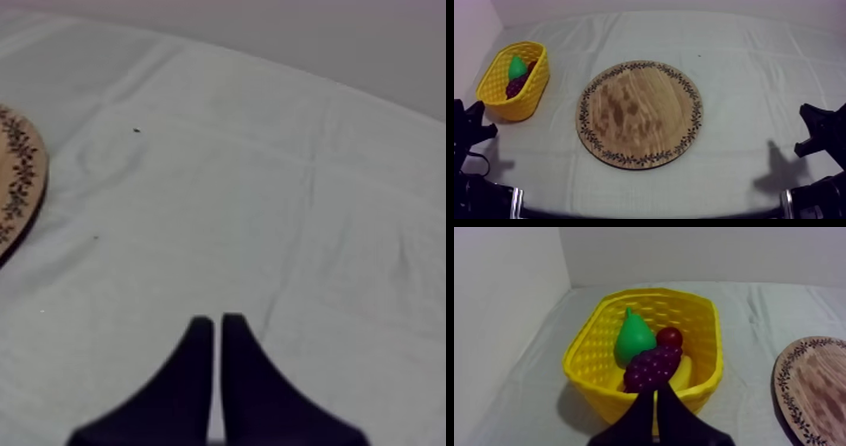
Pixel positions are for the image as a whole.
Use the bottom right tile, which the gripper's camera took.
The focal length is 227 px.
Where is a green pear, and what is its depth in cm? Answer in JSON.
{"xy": [633, 340], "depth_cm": 35.4}
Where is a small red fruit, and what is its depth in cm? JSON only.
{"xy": [668, 336], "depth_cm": 37.6}
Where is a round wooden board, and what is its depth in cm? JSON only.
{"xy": [818, 391], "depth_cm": 27.9}
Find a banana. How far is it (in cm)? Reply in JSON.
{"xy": [685, 373], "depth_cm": 32.7}
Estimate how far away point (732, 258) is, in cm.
56.3
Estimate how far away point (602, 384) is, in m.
0.333
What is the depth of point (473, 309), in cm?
30.3
